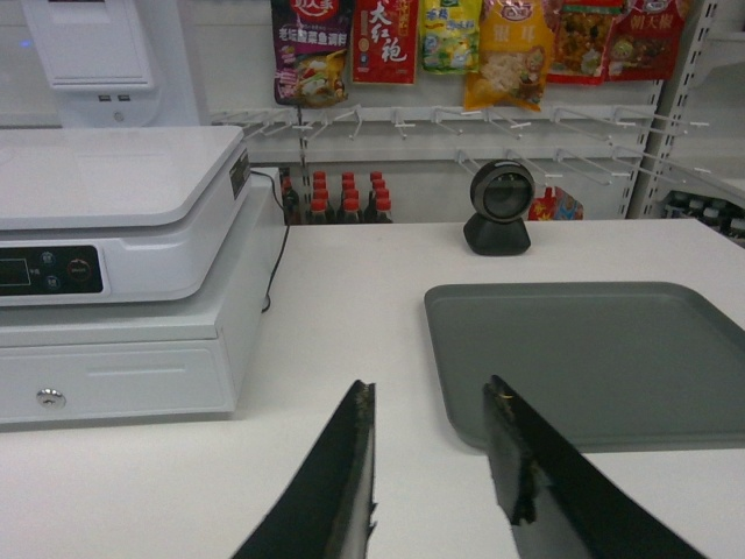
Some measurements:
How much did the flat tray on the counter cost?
Can't tell from the photo.
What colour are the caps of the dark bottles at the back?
Red.
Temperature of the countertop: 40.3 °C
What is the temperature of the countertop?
The countertop is at 40.3 °C.
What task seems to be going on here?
A gripper is held open over a store checkout counter, perhaps about to handle goods there, but it isn't holding anything yet.
How far do the fingertips need to slide left or right to match up with the spot @ [115, 269]? Reply in plain English.
Close to 0.202 m left.
